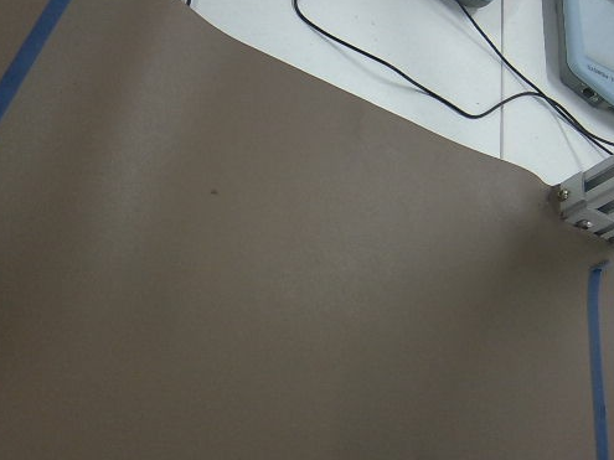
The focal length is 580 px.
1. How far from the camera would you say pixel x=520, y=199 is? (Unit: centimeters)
I'd say 42.8 centimeters.
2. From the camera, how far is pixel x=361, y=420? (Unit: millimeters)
Estimated at 303 millimeters.
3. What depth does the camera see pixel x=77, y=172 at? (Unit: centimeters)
29.4 centimeters or so.
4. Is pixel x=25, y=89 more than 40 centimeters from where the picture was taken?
No.
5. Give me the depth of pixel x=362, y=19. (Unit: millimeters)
Depth: 611 millimeters.
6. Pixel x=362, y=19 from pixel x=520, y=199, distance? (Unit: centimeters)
My estimate is 28.7 centimeters.
